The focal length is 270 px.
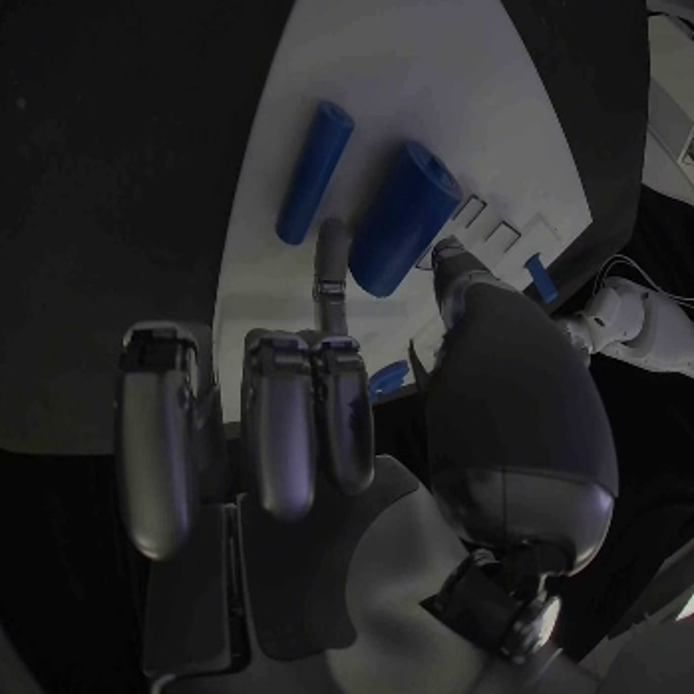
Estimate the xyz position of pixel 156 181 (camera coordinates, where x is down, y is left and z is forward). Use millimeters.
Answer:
(-49, 78, 83)

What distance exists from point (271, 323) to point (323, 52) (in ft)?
0.39

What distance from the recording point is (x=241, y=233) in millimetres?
114

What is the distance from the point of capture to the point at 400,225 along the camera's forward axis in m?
0.11

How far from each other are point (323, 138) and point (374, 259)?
5.4 cm

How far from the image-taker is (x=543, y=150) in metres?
0.12

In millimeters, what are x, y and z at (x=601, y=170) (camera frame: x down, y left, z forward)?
(-132, -250, 160)

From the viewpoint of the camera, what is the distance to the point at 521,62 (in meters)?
0.07

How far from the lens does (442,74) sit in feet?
0.26

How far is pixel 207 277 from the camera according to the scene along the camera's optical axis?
0.436ft

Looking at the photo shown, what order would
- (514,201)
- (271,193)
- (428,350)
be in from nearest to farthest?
(271,193)
(514,201)
(428,350)

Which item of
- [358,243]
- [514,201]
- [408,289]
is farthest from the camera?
[408,289]

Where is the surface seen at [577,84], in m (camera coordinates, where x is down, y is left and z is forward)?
(-0.120, -0.134, 0.085)

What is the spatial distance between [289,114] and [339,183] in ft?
0.12

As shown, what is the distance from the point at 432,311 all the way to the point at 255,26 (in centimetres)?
24.7

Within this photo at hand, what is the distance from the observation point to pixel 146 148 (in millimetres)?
71

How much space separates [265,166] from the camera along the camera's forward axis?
0.09 metres

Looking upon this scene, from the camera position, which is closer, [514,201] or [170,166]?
[170,166]

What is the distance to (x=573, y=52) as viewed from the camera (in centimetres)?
6.9

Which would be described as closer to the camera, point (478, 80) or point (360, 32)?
point (360, 32)

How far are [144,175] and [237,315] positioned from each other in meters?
0.08

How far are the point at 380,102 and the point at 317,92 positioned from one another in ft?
0.08
